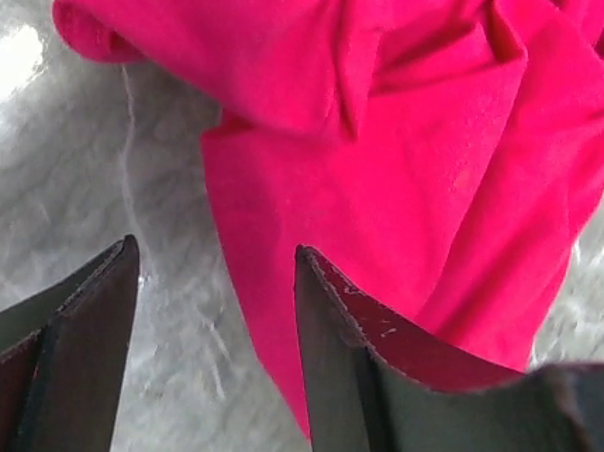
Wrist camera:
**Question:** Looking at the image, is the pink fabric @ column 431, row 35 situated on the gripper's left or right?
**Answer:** Right.

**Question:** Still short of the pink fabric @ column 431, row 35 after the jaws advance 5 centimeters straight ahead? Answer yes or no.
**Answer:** Yes.

